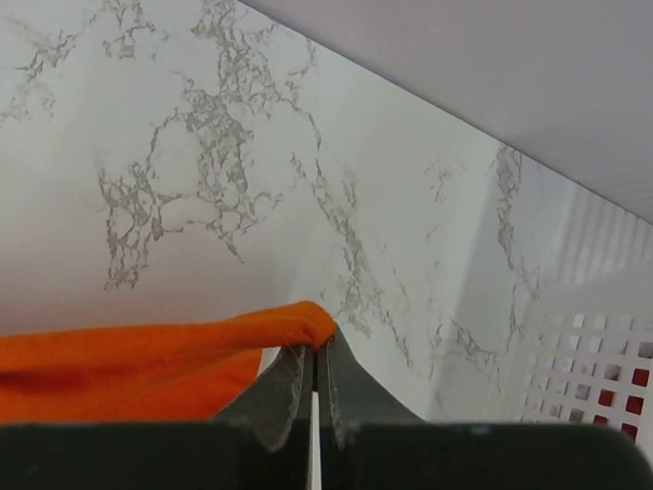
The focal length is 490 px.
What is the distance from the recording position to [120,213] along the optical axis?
200 millimetres

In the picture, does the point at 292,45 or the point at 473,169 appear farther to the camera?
the point at 473,169

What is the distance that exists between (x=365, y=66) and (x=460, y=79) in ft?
0.155

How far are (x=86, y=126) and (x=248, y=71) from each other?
0.241 ft

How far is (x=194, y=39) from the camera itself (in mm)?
215

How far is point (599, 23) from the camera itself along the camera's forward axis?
0.176m

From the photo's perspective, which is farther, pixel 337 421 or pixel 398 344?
pixel 398 344

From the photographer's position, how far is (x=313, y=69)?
23.6cm

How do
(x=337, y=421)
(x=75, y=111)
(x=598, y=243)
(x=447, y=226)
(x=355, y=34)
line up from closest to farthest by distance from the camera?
(x=337, y=421), (x=75, y=111), (x=355, y=34), (x=447, y=226), (x=598, y=243)

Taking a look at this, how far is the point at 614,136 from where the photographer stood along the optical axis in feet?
0.783

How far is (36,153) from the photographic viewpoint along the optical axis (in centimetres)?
19.0

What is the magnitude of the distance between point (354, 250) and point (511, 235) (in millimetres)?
97

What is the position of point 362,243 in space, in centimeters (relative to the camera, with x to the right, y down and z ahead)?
(1.7, -0.1, 24.0)

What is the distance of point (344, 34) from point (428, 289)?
0.428ft

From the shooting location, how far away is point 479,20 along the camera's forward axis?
19.4 cm

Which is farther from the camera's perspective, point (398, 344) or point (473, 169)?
point (473, 169)

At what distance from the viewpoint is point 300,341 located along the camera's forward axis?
0.122m

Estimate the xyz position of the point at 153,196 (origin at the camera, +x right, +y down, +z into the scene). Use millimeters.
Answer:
(-73, -20, 205)

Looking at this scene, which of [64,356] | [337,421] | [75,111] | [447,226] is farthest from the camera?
[447,226]

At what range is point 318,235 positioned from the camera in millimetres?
232

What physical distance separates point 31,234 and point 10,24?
8.2cm

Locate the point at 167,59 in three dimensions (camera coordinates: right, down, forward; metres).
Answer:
(-0.068, -0.079, 0.211)

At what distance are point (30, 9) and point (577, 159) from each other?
0.884 ft
